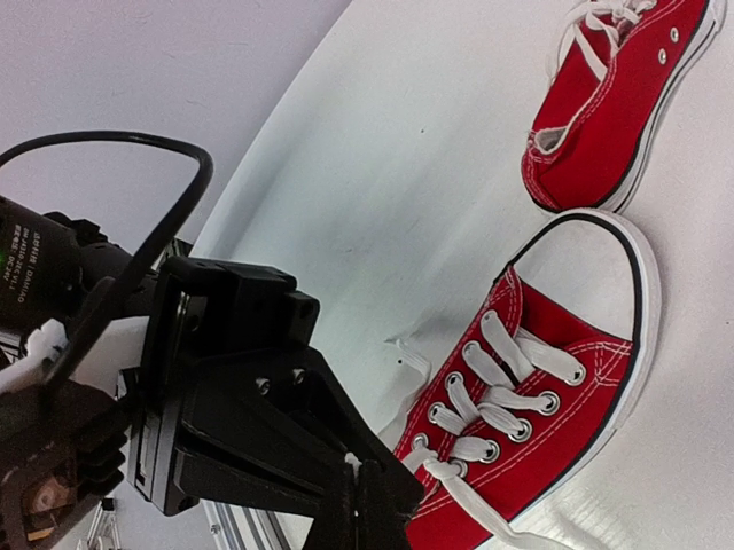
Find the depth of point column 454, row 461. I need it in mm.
~152 millimetres.
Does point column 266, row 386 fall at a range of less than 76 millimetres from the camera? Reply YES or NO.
NO.
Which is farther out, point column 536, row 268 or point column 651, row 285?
Point column 536, row 268.
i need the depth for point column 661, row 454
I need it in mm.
~131 millimetres.
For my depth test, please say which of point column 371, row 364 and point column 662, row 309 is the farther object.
Point column 371, row 364.
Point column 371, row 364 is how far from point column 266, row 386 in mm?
~153 millimetres.
